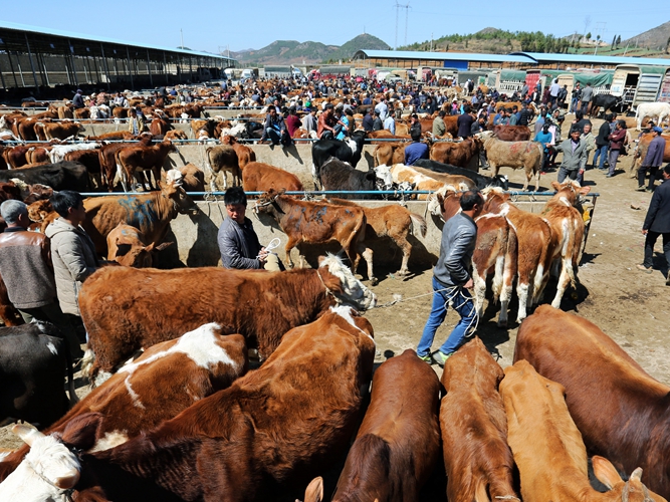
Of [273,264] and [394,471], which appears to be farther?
[273,264]

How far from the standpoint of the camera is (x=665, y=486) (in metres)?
2.62

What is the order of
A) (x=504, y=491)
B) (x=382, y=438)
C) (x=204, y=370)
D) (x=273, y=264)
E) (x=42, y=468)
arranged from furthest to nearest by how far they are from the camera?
1. (x=273, y=264)
2. (x=204, y=370)
3. (x=382, y=438)
4. (x=504, y=491)
5. (x=42, y=468)

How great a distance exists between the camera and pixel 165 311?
12.9 feet

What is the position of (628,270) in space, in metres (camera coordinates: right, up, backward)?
(5.36, -0.36, -7.32)

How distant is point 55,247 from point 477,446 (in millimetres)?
3982

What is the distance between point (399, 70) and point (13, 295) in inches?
2372

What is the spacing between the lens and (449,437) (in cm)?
287

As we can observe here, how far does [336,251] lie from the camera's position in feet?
25.0

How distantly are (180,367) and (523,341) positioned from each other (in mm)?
3048

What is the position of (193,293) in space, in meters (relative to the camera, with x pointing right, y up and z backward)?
(-1.31, -0.40, -3.95)

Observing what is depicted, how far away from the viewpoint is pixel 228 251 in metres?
4.72

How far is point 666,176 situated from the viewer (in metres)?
7.10

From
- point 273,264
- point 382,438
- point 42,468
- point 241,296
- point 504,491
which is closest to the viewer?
point 42,468

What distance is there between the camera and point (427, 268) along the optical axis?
7.77m

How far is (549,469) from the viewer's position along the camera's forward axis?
2389 millimetres

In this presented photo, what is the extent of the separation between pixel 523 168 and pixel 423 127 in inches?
288

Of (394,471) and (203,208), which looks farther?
(203,208)

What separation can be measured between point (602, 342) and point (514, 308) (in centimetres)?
282

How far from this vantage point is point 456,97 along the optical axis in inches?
1368

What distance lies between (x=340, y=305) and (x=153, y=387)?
1828 millimetres

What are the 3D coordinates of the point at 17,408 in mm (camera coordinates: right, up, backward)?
(-2512, -1250, -3432)

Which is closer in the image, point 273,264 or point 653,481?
point 653,481
